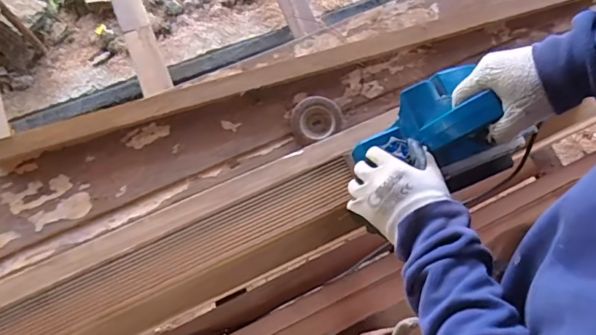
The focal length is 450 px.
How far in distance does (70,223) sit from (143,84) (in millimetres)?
824

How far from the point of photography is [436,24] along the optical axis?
0.785 m

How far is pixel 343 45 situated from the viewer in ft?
2.550

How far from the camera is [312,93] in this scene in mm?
780

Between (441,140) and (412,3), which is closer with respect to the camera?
(441,140)

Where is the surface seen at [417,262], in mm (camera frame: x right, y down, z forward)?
(118, 93, 443)

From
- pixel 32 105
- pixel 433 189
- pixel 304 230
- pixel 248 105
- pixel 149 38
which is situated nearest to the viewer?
pixel 433 189

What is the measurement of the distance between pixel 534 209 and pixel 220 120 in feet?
3.330

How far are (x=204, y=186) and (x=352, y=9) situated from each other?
3.656 ft

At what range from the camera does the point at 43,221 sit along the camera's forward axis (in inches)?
27.82

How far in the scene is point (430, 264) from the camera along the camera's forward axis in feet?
1.418

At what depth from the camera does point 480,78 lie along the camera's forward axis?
490mm

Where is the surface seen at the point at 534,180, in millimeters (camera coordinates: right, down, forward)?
(696, 37, 1316)

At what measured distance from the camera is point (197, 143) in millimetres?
752

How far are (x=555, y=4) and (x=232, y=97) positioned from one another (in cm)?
60.5

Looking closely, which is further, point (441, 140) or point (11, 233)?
point (11, 233)

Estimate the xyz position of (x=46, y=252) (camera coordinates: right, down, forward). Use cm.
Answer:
(-38.1, 12.8, 69.6)

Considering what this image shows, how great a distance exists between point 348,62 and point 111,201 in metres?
0.450

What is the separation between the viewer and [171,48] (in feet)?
8.213

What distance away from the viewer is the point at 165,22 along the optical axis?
8.562ft

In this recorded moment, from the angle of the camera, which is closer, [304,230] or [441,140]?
[441,140]

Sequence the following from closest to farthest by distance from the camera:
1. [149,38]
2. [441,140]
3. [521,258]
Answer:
[521,258], [441,140], [149,38]

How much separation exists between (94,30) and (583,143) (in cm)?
270.3
